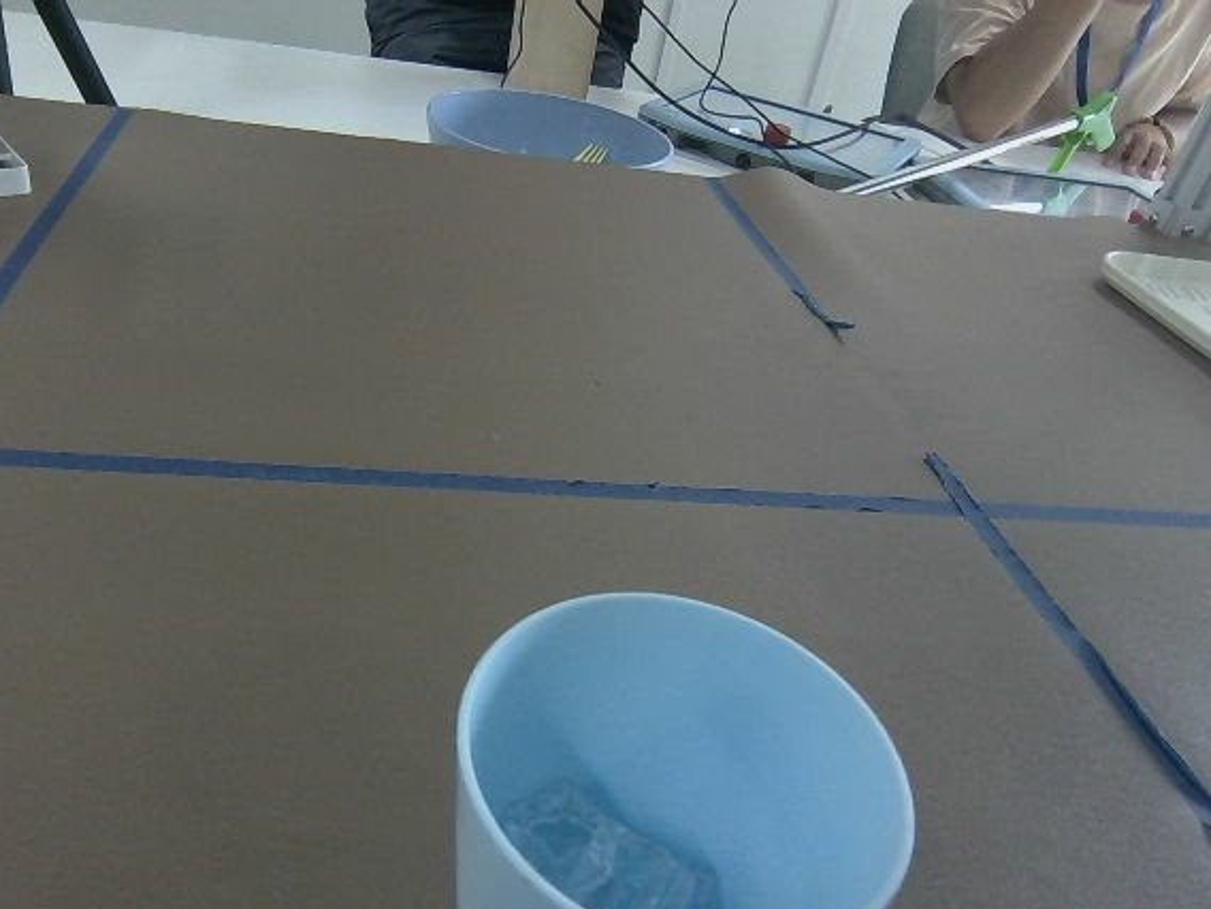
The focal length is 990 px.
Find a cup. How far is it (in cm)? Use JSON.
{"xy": [730, 747], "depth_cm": 20.2}
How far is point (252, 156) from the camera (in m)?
0.607
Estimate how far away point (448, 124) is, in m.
0.782
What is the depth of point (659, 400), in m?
0.439
